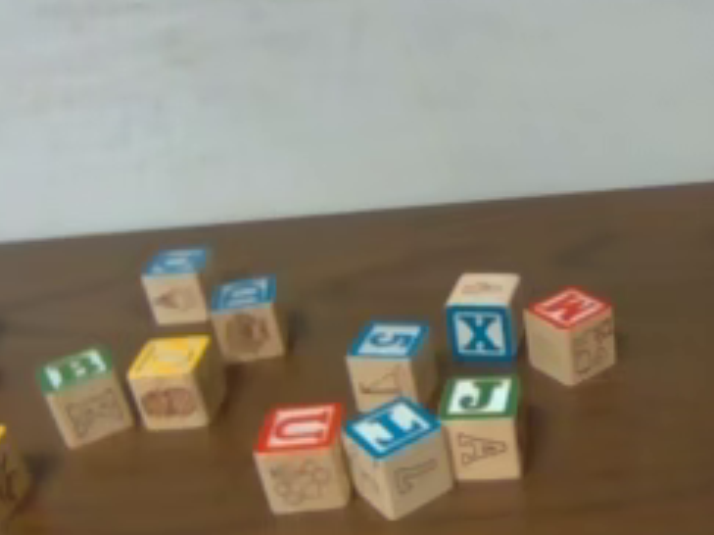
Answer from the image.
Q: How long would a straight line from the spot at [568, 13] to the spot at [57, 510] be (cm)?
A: 38.1 cm
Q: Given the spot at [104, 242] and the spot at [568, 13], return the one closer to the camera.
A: the spot at [568, 13]
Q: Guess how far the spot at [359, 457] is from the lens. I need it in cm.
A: 36.1 cm
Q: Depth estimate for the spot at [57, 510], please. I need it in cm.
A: 41.7 cm
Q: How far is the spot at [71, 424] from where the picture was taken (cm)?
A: 44.8 cm
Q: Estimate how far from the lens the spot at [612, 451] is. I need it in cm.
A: 37.3 cm
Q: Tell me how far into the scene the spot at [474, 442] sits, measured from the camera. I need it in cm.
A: 36.5 cm
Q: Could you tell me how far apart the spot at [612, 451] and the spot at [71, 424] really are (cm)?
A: 23.6 cm
